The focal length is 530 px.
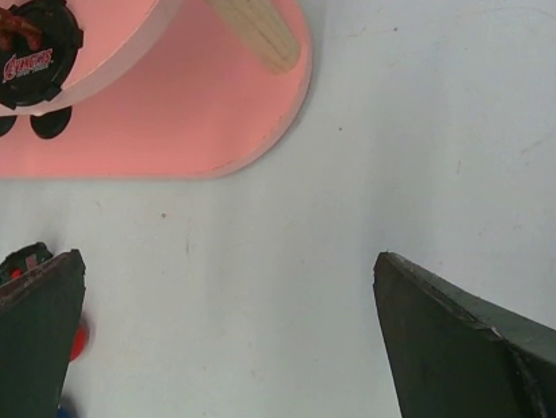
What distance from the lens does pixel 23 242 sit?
478mm

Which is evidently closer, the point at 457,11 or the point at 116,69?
the point at 116,69

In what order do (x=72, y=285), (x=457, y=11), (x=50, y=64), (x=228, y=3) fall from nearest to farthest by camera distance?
(x=72, y=285), (x=50, y=64), (x=228, y=3), (x=457, y=11)

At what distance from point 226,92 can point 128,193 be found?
0.419 ft

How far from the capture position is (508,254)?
1.118 ft

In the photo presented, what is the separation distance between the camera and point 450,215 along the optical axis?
35.7cm

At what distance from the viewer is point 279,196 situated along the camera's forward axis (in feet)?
1.31

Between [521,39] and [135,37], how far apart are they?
263mm

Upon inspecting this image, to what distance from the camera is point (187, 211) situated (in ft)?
1.39

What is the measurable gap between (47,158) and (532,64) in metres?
0.39

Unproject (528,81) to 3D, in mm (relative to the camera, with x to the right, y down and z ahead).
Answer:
(163, -83, 355)

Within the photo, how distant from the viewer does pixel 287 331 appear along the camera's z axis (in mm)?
380

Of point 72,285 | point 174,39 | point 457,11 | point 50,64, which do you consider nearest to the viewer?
point 72,285

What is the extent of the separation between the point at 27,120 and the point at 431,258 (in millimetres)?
369

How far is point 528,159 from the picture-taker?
1.137 ft

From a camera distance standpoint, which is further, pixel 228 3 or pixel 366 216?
pixel 366 216

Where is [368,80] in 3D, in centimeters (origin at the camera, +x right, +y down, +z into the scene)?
(6.6, -9.5, 39.2)

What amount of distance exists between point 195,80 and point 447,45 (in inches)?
7.35

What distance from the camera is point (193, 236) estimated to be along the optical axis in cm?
41.9

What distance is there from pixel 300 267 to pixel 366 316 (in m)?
0.06

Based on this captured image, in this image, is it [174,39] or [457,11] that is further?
[174,39]

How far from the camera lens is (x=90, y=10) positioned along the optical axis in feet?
0.78

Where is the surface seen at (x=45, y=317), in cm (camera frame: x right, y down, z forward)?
(-5.2, 2.4, 11.4)
